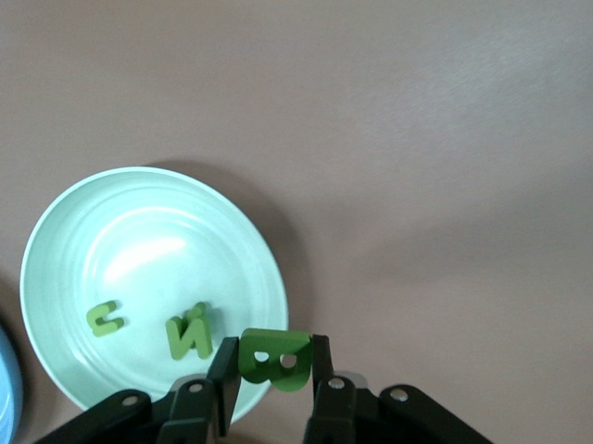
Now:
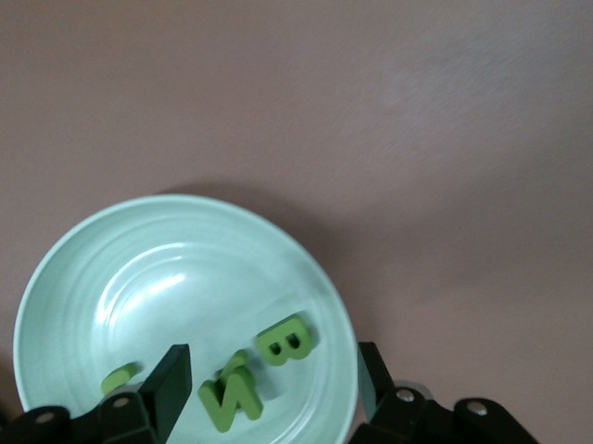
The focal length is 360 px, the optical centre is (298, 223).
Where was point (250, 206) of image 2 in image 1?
[222, 184]
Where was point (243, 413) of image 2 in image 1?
[195, 350]
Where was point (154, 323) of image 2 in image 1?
[134, 270]
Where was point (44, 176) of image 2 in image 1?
[57, 138]
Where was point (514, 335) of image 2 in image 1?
[428, 319]
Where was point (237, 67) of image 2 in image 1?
[223, 65]
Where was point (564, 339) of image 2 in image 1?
[469, 329]
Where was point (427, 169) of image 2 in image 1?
[371, 171]
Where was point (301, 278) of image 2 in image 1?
[254, 249]
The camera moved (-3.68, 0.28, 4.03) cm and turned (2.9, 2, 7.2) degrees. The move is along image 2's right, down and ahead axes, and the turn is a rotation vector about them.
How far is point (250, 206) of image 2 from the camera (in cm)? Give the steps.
In image 1: (222, 184)
Lens distortion: small
With the camera's turn undone = (222, 184) rotated by (-2.9, -2, -7.2) degrees = (206, 213)
Parallax in x = 206 - 250 = -44 px
Pixels from centre = 206 - 298 = -92 px
Depth = (focal length × move right - pixels from centre × move ahead) / parallax = (360 × (-3.68) - (-92) × 4.03) / (-44) = (-1324.8 - (-370.76)) / (-44) = -954.04 / (-44) = 21.7 cm
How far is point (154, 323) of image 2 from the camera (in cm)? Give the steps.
In image 1: (134, 270)
Lens distortion: small
With the camera's turn undone = (134, 270) rotated by (-2.9, -2, -7.2) degrees = (126, 311)
Parallax in x = 126 - 154 = -28 px
Pixels from centre = 126 - 298 = -172 px
Depth = (focal length × move right - pixels from centre × move ahead) / parallax = (360 × (-3.68) - (-172) × 4.03) / (-28) = (-1324.8 - (-693.16)) / (-28) = -631.64 / (-28) = 22.6 cm
